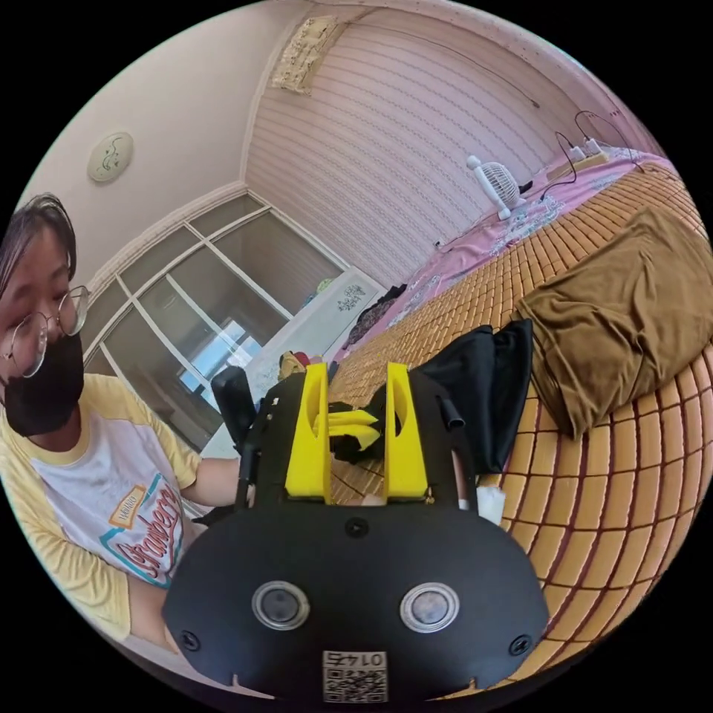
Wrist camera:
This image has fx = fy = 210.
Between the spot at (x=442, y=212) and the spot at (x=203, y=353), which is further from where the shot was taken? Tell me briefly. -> The spot at (x=203, y=353) is further away.
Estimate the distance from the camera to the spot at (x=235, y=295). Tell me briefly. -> I'd say 1.84 m.
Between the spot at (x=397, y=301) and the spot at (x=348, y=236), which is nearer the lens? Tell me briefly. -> It's the spot at (x=397, y=301).
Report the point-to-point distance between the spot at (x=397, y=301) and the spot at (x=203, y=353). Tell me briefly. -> roughly 1.75 m
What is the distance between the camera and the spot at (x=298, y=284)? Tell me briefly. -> Estimated at 2.17 m.
